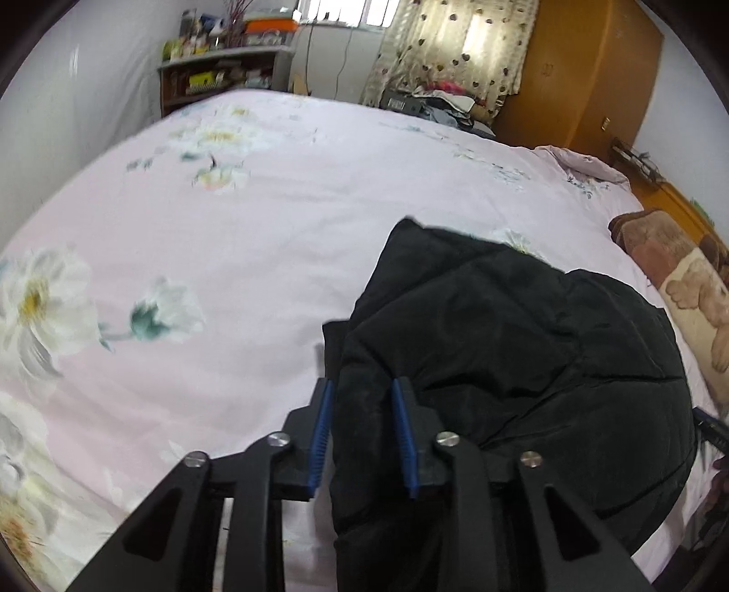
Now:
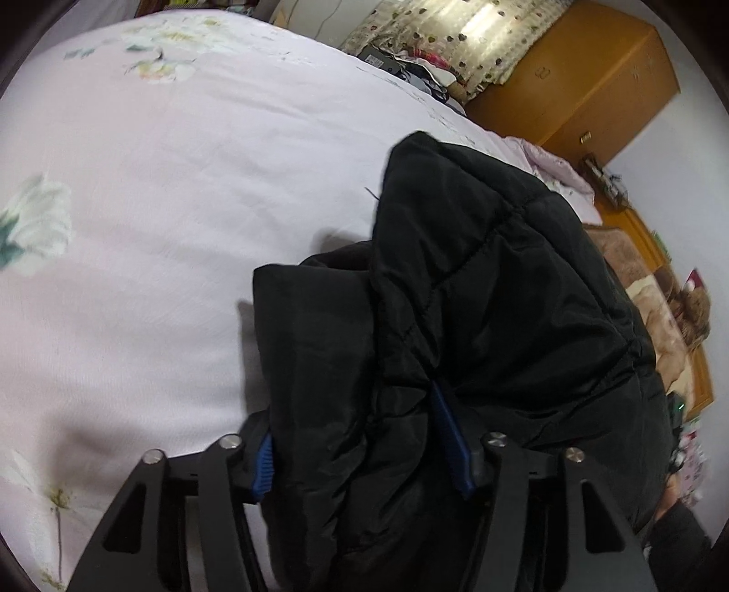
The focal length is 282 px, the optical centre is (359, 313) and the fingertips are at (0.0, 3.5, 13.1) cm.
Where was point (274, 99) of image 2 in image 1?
[316, 188]
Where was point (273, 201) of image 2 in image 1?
[333, 277]
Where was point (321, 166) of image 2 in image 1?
[363, 243]
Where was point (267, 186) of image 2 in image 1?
[327, 268]
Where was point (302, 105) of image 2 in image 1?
[339, 188]
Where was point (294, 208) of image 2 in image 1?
[348, 280]
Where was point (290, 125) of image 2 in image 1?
[334, 211]
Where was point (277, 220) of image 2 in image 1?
[338, 290]
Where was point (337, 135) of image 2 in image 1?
[371, 211]
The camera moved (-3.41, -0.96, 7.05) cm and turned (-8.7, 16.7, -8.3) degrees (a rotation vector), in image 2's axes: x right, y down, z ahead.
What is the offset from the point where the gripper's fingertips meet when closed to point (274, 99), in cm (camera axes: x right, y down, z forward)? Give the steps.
Same point in image 1: (316, 188)
Lens distortion: too large to triangulate
Depth by eye ~ 20.1 cm
Right of the camera ~ -8.2 cm
Down from the camera ~ -20.4 cm
Offset = (right, down, depth) - fingertips = (-8.2, -20.4, 20.1) - (0.0, 3.5, 13.1) = (-8.2, -23.9, 7.0) cm
Between the fingers? no
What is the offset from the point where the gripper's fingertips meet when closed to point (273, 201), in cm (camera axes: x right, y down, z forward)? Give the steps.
Same point in image 1: (333, 277)
Lens distortion: too large to triangulate
Depth by eye ~ 14.5 cm
Right of the camera ~ -4.9 cm
Down from the camera ~ -6.3 cm
Offset = (right, down, depth) - fingertips = (-4.9, -6.3, 14.5) - (0.0, 3.5, 13.1) = (-4.9, -9.8, 1.4) cm
Between the fingers? no
